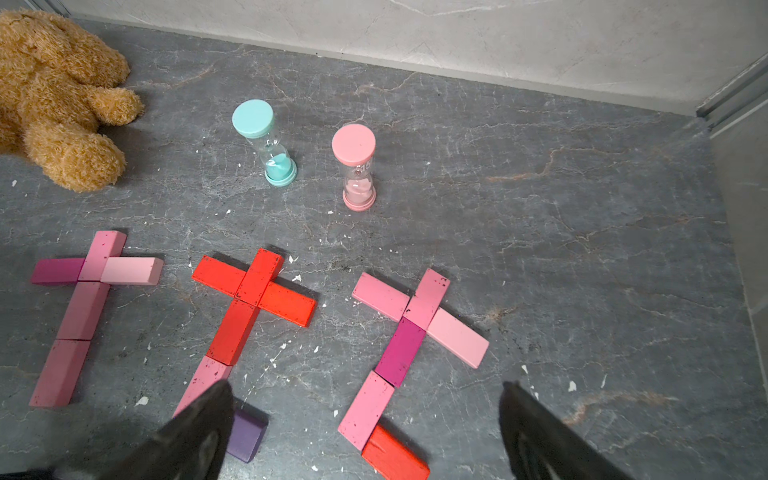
[INFO] wrist-cam gripper alignment to the purple block near x=245, y=432: 121 millimetres left, then 182 millimetres down.
[INFO] end effector to the purple block near x=245, y=432 axial: 91 millimetres.
